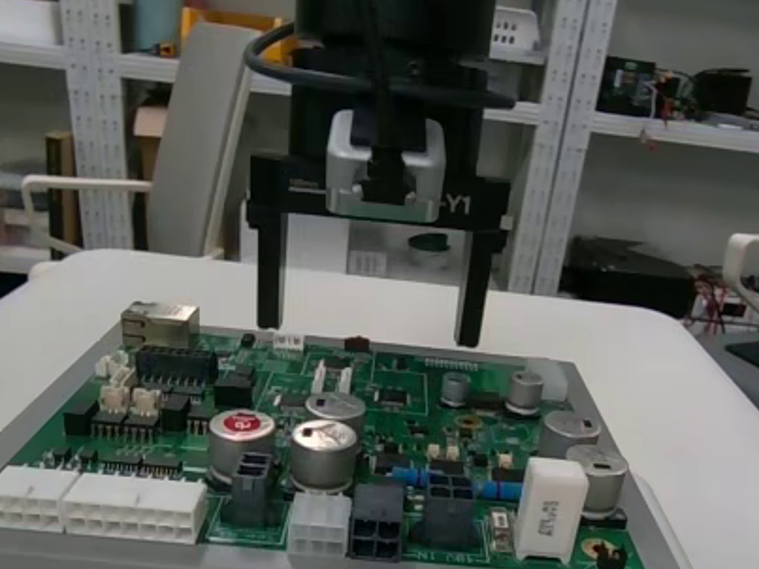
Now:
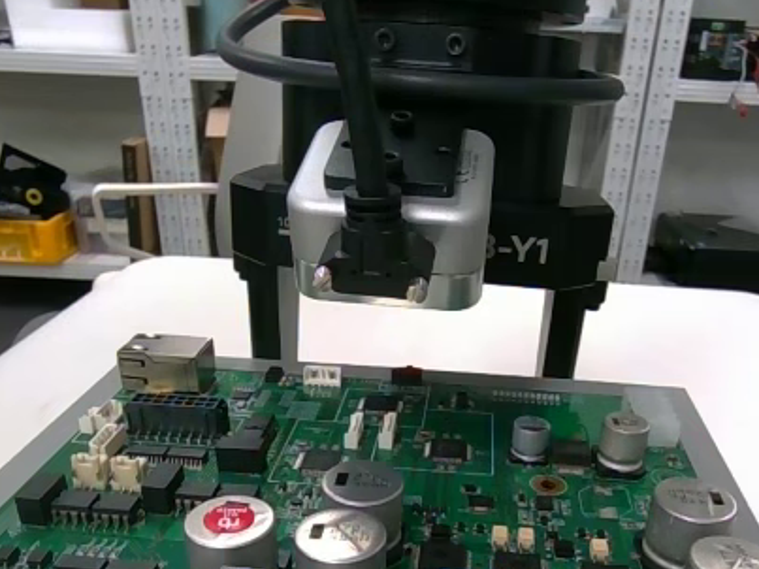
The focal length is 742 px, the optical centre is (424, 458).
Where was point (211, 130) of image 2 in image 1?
[141, 129]
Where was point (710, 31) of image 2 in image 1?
[624, 69]
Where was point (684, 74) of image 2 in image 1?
[599, 107]
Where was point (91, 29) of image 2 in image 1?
[17, 17]
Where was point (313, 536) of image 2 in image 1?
[305, 435]
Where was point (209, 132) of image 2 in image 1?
[139, 131]
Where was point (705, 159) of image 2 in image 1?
[618, 187]
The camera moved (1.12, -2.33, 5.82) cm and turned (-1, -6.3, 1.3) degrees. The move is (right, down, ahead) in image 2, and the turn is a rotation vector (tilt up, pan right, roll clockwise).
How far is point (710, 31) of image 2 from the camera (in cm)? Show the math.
Match in image 1: (624, 69)
Lens distortion: too large to triangulate
Depth: about 203.4 cm
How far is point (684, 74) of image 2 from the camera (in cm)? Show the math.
Match in image 1: (599, 107)
Lens distortion: small
With the camera's turn undone = (599, 107) rotated by (1, 6.3, -1.3) degrees = (681, 74)
Parallax in x = 681 - 684 = -3 px, too small to triangulate
Depth: about 211.7 cm
